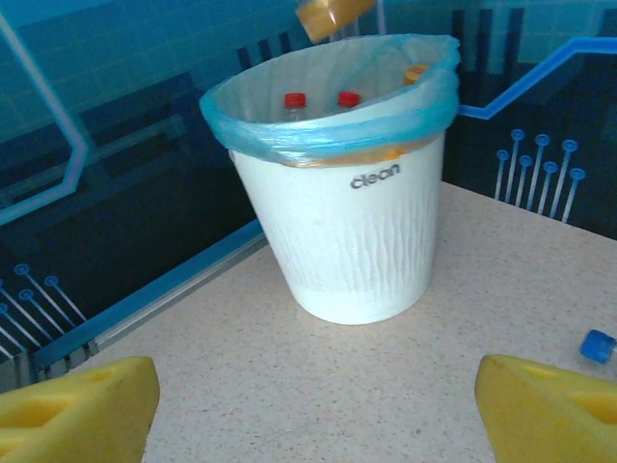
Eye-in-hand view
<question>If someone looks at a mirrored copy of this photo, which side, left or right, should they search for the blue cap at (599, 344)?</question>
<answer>left</answer>
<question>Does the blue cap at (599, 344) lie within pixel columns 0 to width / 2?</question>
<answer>no</answer>
